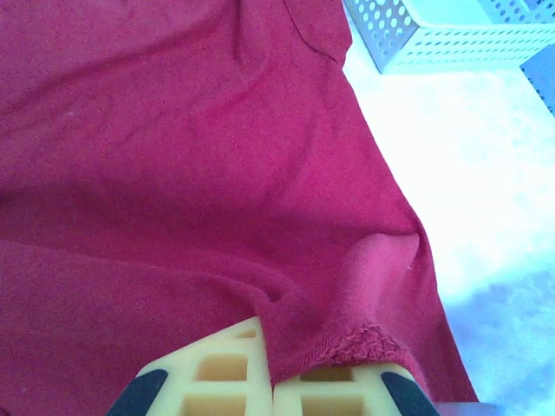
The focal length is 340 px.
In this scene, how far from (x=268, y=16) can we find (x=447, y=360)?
38.7cm

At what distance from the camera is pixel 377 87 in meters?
0.41

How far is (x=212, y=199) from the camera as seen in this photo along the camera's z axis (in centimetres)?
28.9

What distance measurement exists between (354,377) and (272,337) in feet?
0.07

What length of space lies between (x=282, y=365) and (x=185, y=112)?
0.939ft

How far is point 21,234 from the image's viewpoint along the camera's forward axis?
239 millimetres

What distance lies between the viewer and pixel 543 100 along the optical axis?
19.91 inches

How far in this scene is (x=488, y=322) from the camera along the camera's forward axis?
32.9cm

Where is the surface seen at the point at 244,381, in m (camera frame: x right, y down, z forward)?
(-0.005, 0.032, 0.063)

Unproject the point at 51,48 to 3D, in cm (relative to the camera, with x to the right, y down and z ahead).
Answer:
(-19.0, -14.0, 29.1)

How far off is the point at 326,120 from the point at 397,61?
0.418ft

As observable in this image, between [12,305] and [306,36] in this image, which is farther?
[306,36]

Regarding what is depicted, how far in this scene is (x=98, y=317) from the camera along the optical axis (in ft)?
0.74

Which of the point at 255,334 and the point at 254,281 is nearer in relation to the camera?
the point at 255,334

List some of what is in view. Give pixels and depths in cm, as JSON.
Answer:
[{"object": "red cloth", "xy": [329, 338], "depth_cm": 7.6}]

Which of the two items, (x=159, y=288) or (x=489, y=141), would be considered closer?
(x=159, y=288)

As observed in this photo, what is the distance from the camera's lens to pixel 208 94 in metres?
0.33

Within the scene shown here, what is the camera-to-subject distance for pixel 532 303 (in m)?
0.35
